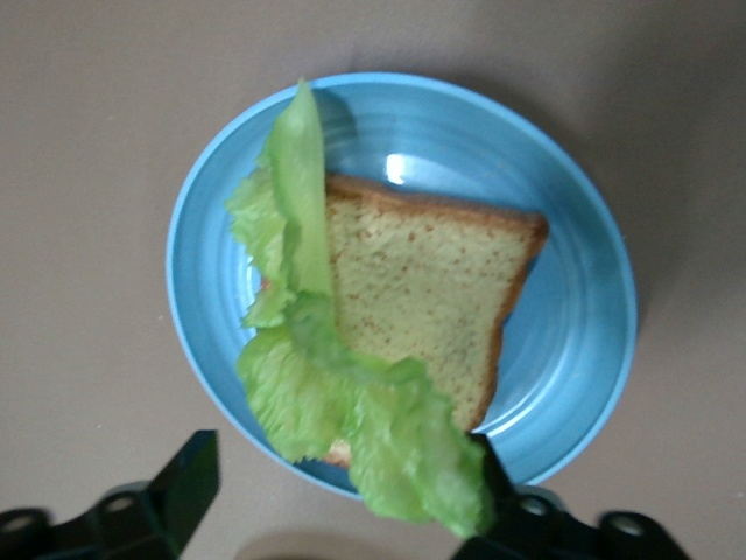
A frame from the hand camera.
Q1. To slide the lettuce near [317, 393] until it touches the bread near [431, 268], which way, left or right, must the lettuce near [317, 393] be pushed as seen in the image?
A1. right

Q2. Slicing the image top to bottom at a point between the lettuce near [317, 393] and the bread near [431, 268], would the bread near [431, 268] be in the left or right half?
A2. right

